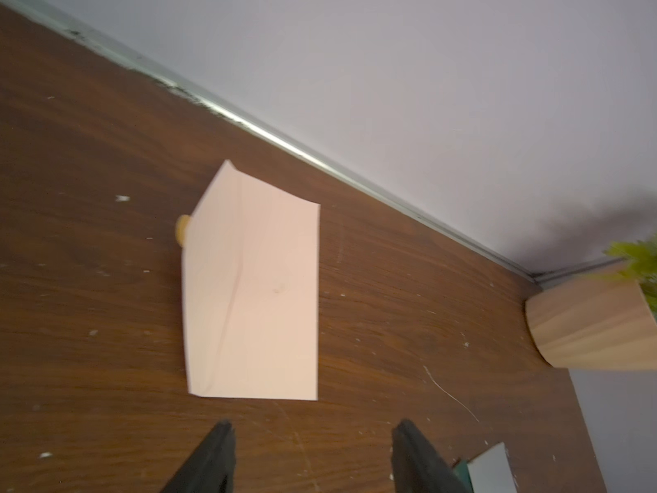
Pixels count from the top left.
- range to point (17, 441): 14.3 cm.
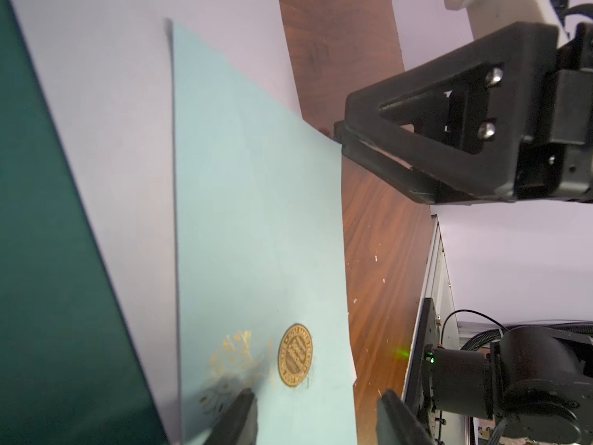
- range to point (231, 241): 10.1 cm.
